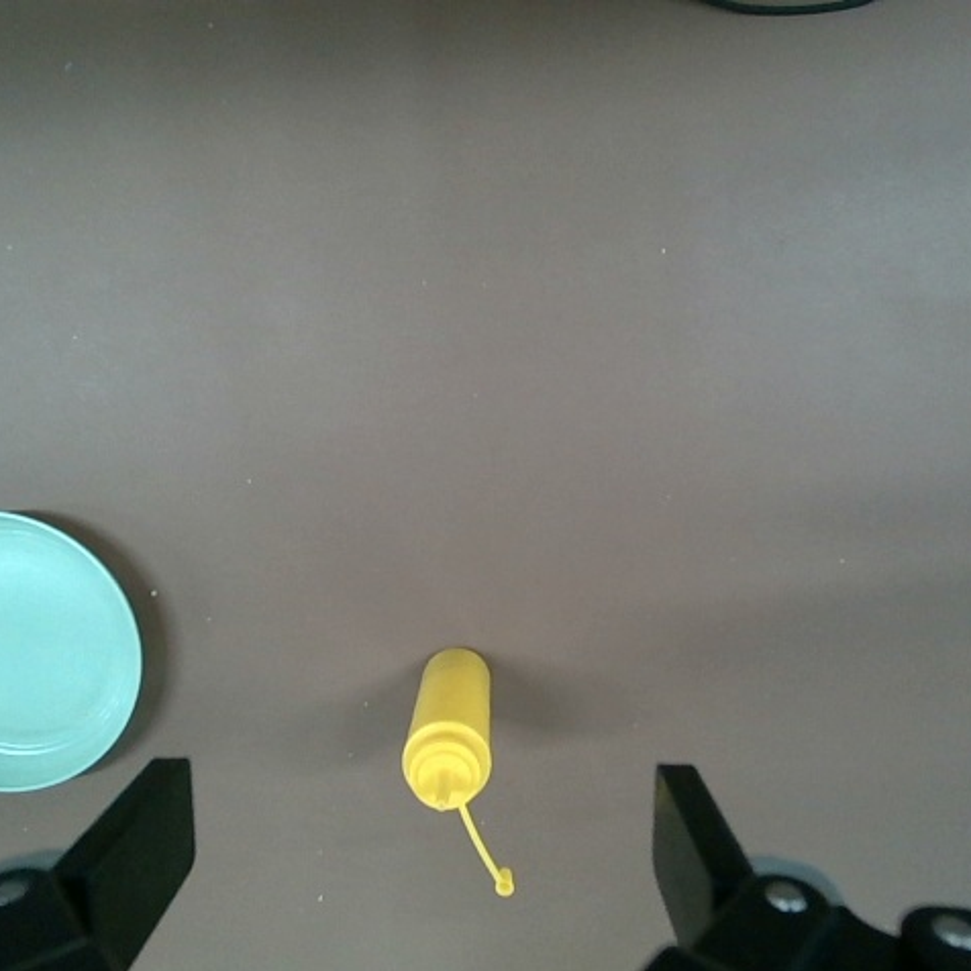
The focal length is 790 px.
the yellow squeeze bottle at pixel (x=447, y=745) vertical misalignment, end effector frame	0.10 m down
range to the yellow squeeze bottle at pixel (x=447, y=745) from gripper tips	0.26 m
